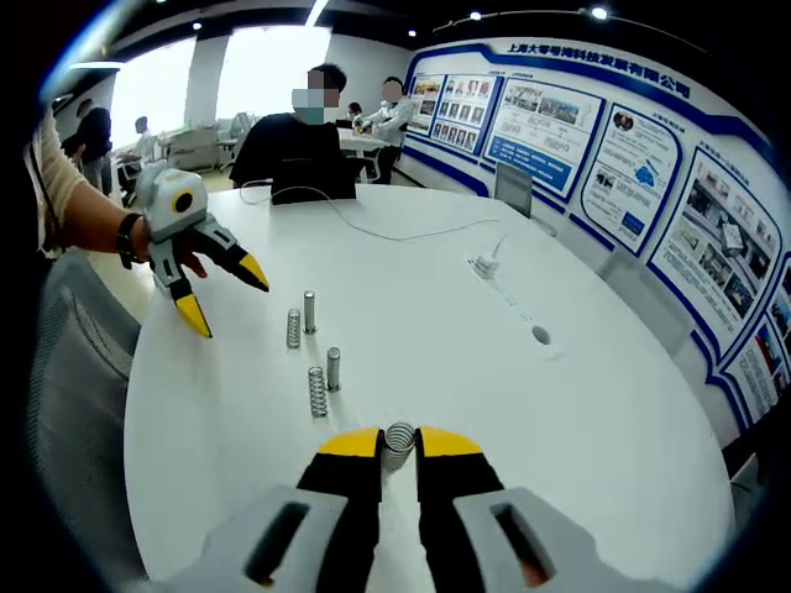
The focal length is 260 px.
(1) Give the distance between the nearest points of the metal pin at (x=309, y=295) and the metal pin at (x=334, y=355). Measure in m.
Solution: 0.070
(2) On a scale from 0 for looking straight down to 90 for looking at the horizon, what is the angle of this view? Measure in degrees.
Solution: 52
